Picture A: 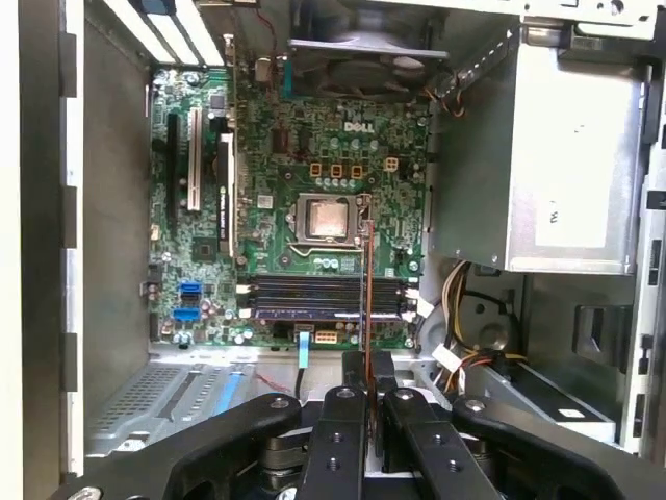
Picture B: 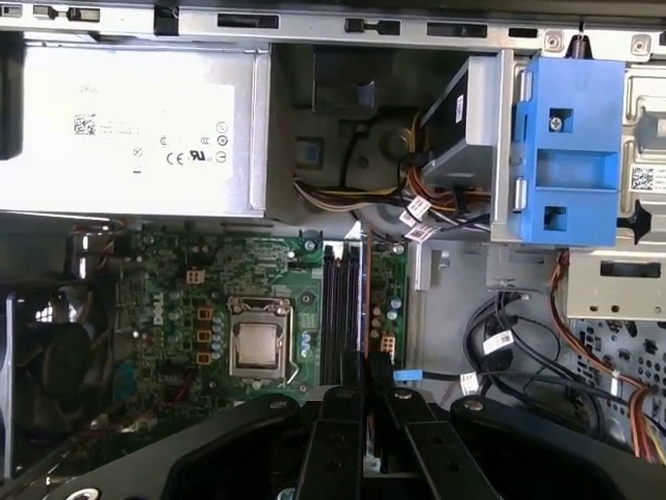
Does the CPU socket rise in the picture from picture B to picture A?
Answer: yes
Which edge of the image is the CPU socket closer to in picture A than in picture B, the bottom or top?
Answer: top
